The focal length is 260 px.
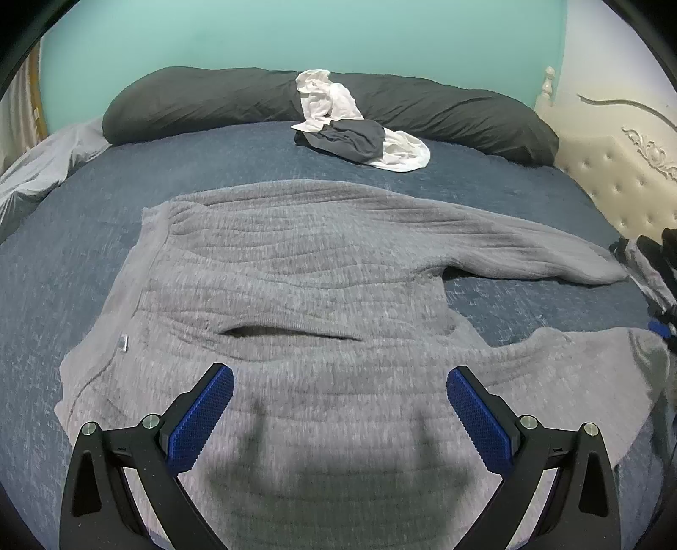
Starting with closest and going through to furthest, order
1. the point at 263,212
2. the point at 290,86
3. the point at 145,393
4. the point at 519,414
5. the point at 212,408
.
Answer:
1. the point at 212,408
2. the point at 145,393
3. the point at 519,414
4. the point at 263,212
5. the point at 290,86

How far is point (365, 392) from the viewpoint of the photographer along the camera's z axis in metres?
0.17

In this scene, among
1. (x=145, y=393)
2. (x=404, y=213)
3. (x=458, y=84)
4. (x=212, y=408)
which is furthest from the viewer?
(x=458, y=84)

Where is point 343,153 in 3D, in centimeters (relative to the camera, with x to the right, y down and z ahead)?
(0.9, -28.0, 49.0)

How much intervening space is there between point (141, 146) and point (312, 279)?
0.81m

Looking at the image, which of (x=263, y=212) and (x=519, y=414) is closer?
(x=519, y=414)

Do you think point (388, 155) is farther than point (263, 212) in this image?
Yes

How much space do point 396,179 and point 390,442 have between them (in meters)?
0.45

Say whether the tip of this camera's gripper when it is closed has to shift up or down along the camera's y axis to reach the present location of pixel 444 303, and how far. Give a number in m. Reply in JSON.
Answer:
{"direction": "up", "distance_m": 0.022}

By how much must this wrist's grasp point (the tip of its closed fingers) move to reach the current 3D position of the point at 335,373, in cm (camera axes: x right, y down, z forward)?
(-0.3, 2.1, 3.6)

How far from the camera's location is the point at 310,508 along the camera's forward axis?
120 millimetres

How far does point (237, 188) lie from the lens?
0.30 metres

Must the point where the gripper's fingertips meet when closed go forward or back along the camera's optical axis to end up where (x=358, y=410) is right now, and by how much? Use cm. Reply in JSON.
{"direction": "forward", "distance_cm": 3.6}

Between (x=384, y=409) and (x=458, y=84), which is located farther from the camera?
(x=458, y=84)

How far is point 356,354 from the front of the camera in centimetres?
17.9

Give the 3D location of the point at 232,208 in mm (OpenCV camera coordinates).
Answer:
(-133, -99, 292)

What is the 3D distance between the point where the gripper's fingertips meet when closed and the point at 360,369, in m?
0.05

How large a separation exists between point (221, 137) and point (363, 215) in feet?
1.72

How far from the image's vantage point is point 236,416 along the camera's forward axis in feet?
0.48

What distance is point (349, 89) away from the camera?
0.65 m

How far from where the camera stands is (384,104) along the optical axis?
66.4cm

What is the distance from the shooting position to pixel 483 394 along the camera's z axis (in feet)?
0.27

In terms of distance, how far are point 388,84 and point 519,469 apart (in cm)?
100.3

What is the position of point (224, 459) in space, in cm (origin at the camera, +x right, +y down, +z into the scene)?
(-7.4, 11.0, 13.0)

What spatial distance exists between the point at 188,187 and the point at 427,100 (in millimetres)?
780

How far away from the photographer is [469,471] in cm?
14.0

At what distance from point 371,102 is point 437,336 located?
2.523ft
